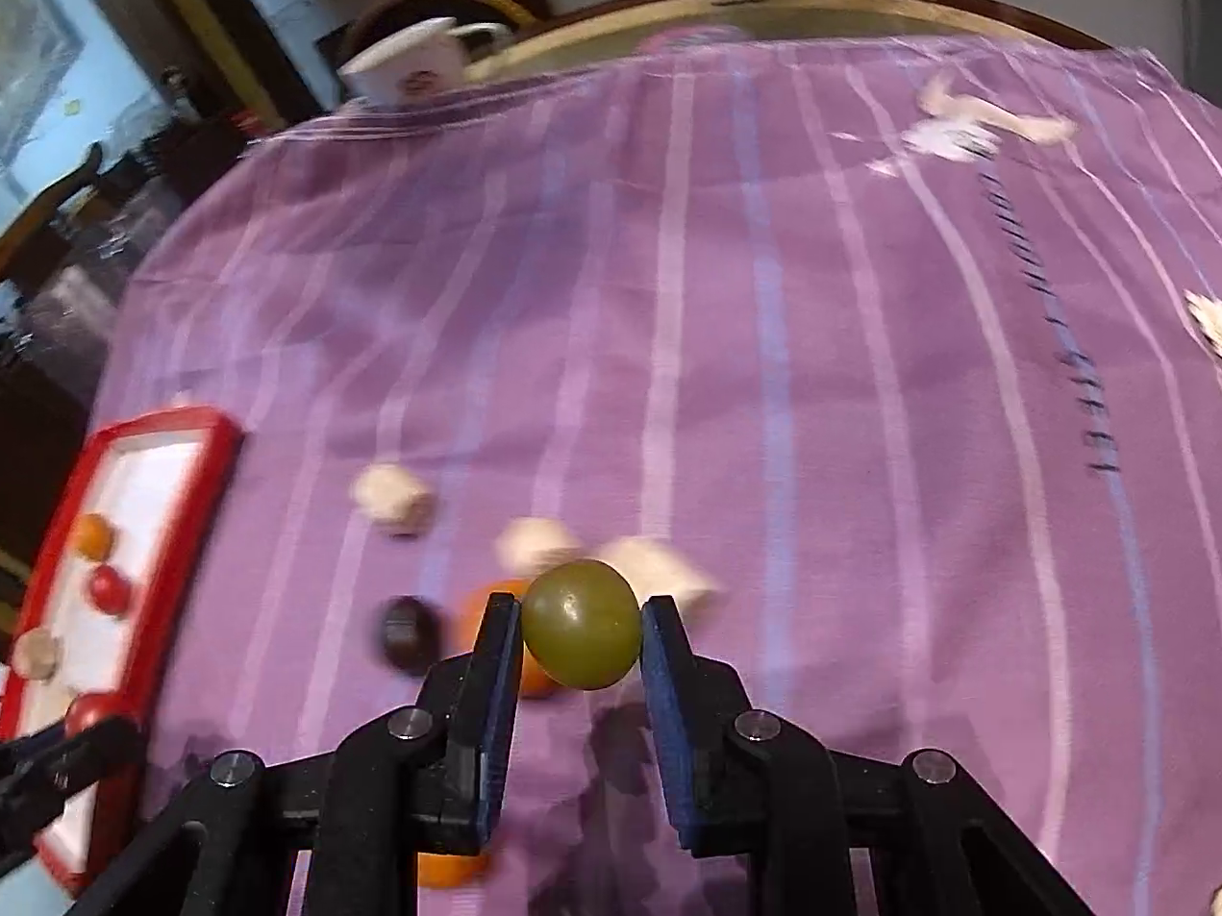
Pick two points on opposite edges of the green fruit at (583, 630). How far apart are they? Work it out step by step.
Physical size ≈ 2.8 cm
Opposite edges: (566, 562), (598, 690)
Size in pixels = √((598 − 566)² + (690 − 562)²) = 132 px
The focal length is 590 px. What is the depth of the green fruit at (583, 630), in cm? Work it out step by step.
Distance = focal length × physical size ÷ size in pixels = 590 × 2.8 ÷ 132 = 12.5 cm
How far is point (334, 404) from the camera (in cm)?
28.2
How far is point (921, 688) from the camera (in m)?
0.14
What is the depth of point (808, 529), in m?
0.18
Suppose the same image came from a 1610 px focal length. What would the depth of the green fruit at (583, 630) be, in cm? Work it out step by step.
Distance = focal length × physical size ÷ size in pixels = 1610 × 2.8 ÷ 132 = 34.2 cm
